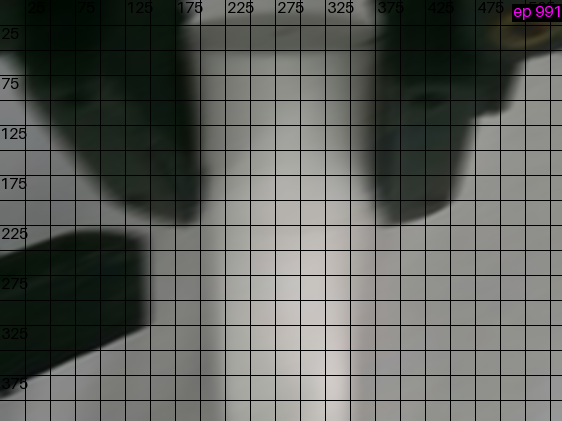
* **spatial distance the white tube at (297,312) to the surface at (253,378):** 0.4 inches
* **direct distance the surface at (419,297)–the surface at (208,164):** 4.5 inches
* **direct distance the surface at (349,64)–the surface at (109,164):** 1.0 inches
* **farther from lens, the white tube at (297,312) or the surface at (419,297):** the surface at (419,297)
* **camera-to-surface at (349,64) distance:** 3.1 inches
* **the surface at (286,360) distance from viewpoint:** 3.5 inches
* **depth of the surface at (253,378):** 3.6 inches
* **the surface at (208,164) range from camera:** 3.4 inches
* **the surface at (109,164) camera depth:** 3.2 inches
